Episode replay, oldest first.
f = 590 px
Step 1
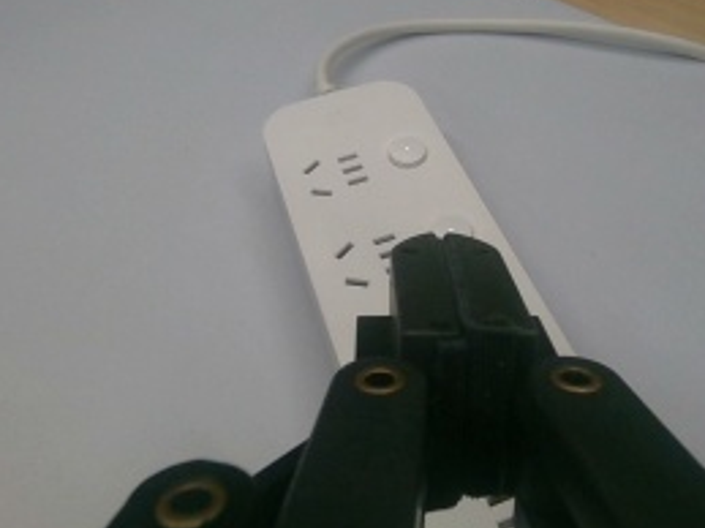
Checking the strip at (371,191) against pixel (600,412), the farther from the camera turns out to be the strip at (371,191).
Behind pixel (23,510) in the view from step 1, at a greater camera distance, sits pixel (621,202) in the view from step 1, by 5.5 cm.
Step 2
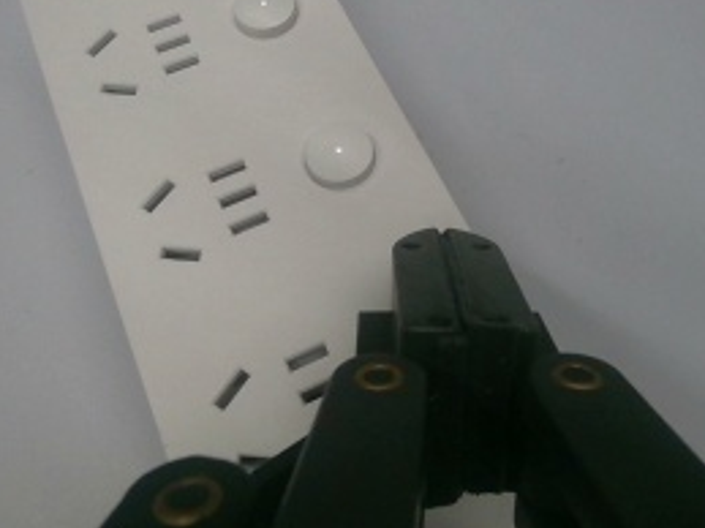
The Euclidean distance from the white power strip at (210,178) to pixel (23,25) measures 10.1 cm.
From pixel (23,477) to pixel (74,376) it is 2.3 cm.
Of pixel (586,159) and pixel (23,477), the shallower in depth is pixel (23,477).
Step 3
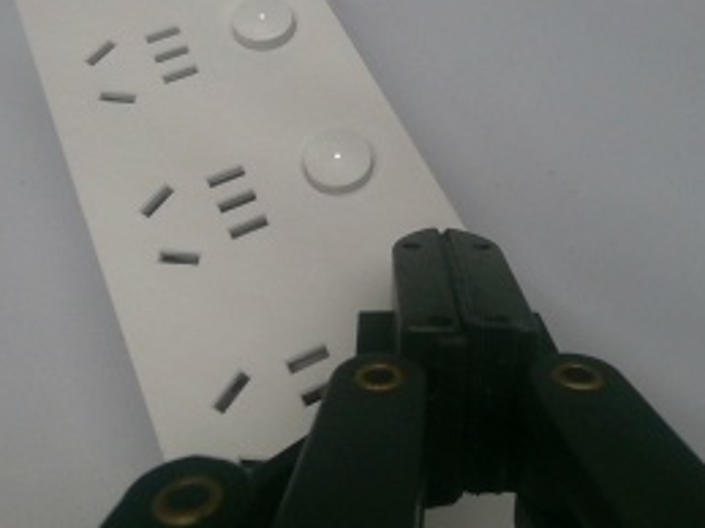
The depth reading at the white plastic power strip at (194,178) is 12.2 cm.
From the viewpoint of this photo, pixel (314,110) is 13.0 cm away.
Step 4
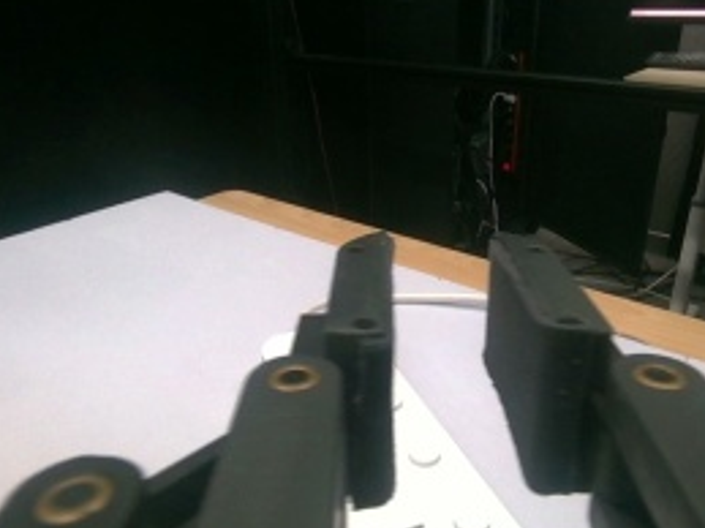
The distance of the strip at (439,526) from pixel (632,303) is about 34.1 cm.
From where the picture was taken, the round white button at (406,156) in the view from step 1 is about 22.4 cm away.
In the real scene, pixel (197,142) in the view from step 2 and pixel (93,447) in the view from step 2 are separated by 7.0 cm, point to point.
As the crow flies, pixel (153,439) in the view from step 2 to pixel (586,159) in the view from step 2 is 12.8 cm.
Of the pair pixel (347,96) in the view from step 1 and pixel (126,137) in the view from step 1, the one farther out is pixel (126,137) in the view from step 1.
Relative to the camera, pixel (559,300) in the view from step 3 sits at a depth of 14.4 cm.
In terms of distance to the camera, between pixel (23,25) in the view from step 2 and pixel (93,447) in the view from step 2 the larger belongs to pixel (23,25) in the view from step 2.
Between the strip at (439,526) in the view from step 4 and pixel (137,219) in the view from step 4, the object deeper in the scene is pixel (137,219) in the view from step 4.
